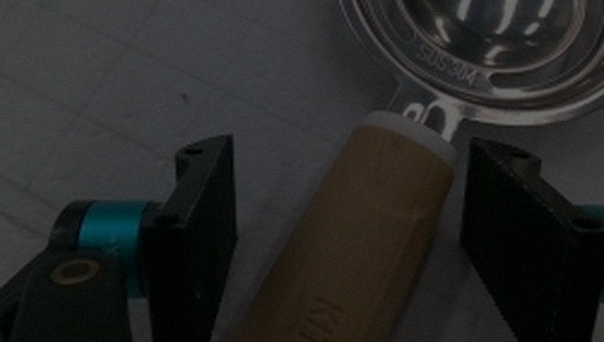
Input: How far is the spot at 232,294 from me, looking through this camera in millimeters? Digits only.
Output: 105
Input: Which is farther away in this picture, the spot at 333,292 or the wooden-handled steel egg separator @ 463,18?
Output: wooden-handled steel egg separator @ 463,18
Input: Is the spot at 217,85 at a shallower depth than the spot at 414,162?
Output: no
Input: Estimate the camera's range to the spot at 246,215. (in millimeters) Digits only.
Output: 110
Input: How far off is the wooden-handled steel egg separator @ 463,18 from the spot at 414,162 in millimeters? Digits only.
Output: 42
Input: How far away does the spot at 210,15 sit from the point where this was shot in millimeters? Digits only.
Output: 125
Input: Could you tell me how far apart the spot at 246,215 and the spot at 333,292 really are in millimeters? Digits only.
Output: 30
